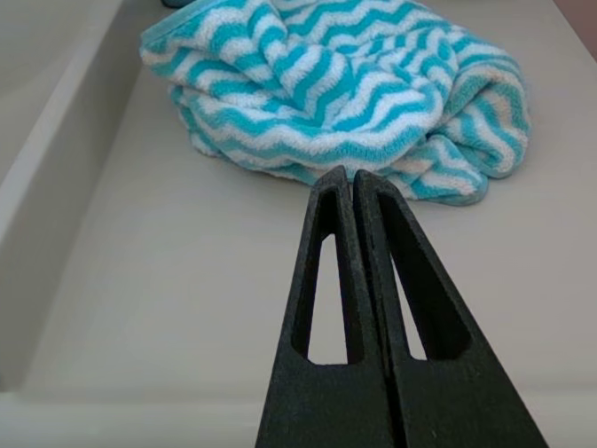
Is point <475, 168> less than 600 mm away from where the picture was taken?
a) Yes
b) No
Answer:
a) Yes
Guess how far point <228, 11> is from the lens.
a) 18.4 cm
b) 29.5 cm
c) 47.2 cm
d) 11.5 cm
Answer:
b) 29.5 cm
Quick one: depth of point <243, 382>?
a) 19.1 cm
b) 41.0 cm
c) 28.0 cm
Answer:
c) 28.0 cm
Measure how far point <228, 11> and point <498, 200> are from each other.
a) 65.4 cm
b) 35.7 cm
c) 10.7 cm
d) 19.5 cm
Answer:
d) 19.5 cm
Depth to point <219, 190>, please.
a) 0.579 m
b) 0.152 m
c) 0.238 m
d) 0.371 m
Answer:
d) 0.371 m
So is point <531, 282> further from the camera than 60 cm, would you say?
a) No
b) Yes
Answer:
a) No
